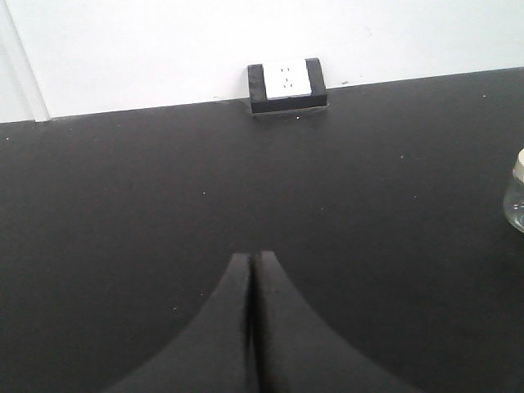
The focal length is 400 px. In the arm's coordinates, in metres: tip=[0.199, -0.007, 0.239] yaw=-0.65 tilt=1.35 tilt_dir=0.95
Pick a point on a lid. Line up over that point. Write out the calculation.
Lid: pixel (519, 165)
Going straight down, the gripper lands: below the image
Offset right in the image ≈ 0.260 m
Offset up in the image ≈ 0.261 m
Image right, in the arm's axes = (cos(yaw), sin(yaw)) = (cos(-0.65), sin(-0.65)) = (0.796, -0.605)
Image up, in the arm's axes = (-sin(yaw), cos(yaw)) = (0.605, 0.796)
Move = offset right × image right + offset up × image up = 0.260 × (0.796, -0.605) + 0.261 × (0.605, 0.796) = (0.365, 0.050) m
Goal = tip + move = (0.199, -0.007) + (0.365, 0.050) = (0.564, 0.043) m
Distance to move = √(0.365² + 0.050²) = 0.368 m
Lined up already (within 0.02 m)? 0.368 ≥ 0.02, so no
